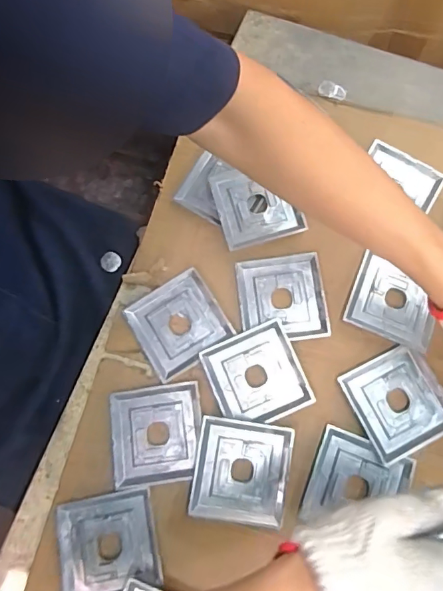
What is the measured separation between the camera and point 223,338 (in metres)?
0.49

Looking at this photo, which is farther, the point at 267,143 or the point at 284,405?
the point at 284,405

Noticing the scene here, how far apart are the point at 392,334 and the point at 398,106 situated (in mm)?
275

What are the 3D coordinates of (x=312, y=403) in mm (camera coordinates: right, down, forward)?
(91, 104, 474)

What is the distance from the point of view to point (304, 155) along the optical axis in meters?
0.31

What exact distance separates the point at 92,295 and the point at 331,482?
1.008ft

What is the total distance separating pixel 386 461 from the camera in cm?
45.9

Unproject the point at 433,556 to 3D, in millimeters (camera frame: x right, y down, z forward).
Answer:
(145, 175, 335)

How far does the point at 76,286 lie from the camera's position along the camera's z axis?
0.51m

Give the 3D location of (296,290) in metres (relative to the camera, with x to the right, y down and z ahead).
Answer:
(0.081, -0.007, 0.496)

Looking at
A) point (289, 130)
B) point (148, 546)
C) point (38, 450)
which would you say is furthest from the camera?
point (38, 450)

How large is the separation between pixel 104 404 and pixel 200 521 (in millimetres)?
144

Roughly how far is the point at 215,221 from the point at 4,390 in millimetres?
287

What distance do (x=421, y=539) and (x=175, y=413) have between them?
23.8 cm

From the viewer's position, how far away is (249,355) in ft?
1.58

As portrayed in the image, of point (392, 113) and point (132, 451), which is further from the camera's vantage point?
point (392, 113)

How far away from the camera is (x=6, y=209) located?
0.48 m

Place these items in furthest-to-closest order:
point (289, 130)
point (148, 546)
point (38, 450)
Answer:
point (38, 450) → point (148, 546) → point (289, 130)

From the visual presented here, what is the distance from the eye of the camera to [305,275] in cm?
50.0

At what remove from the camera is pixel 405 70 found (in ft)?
1.78

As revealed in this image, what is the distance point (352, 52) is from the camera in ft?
1.79

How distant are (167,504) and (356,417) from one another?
0.20m
